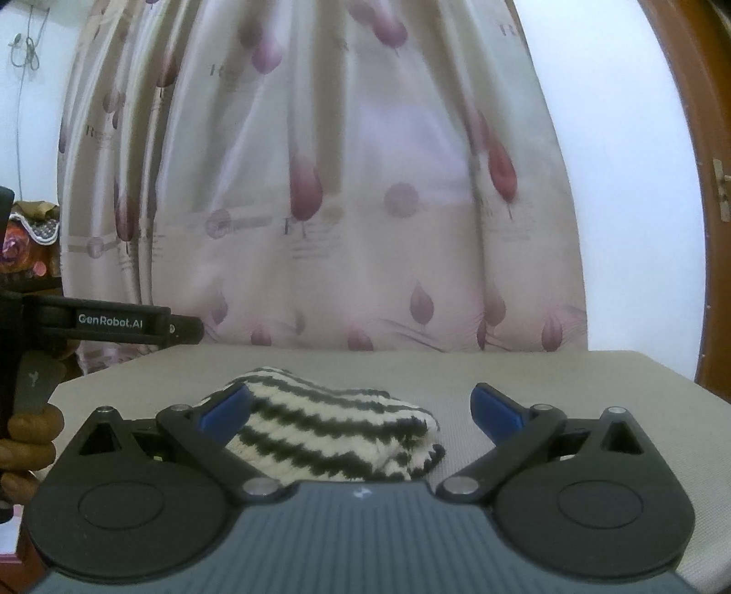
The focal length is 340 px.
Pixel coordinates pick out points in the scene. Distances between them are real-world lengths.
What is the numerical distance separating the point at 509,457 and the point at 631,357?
0.750 meters

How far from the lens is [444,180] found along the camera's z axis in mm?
685

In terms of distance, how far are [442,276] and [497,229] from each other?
6.17 inches

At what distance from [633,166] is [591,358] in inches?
18.76

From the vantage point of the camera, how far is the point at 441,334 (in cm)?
73.9

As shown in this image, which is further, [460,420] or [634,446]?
[460,420]

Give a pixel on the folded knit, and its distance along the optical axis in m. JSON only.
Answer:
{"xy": [329, 433], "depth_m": 0.243}

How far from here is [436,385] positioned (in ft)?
1.754

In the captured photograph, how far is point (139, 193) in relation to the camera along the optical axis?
0.781 meters

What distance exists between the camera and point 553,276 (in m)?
0.652

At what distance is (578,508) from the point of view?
0.148ft

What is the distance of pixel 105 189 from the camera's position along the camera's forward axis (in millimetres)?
851

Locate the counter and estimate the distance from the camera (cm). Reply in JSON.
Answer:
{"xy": [548, 374], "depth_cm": 54.2}

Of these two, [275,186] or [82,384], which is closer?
[82,384]

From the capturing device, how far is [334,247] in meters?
0.716

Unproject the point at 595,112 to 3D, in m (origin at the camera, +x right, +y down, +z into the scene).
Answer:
(0.545, -0.468, 0.587)

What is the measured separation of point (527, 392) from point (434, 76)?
66.3 cm

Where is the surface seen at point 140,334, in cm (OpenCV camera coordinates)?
(-13.3, 1.6, 16.7)

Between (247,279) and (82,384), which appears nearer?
(82,384)
